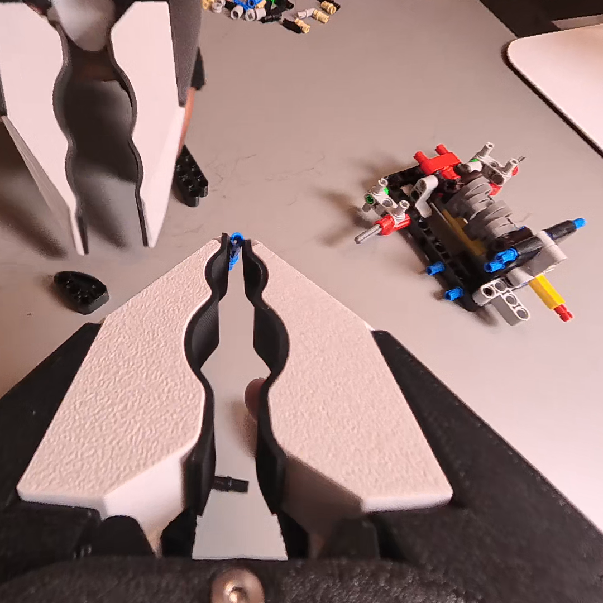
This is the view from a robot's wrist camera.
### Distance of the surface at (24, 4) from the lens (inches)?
It's roughly 6.1 in from the lens.

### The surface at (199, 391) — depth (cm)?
7.9 cm.

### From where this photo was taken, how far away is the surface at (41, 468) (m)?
Approximately 0.063 m.

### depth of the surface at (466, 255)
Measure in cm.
Somewhere near 25.5 cm.

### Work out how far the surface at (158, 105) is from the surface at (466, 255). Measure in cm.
Just about 17.5 cm.

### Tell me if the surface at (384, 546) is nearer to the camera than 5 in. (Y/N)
Y.

